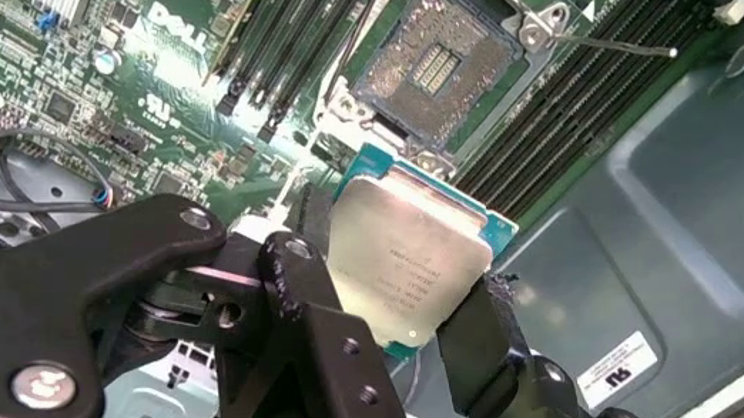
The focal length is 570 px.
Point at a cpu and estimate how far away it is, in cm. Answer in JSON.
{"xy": [406, 268], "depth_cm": 14.6}
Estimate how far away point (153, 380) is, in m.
0.25
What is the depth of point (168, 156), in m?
0.27
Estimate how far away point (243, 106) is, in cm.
25.8
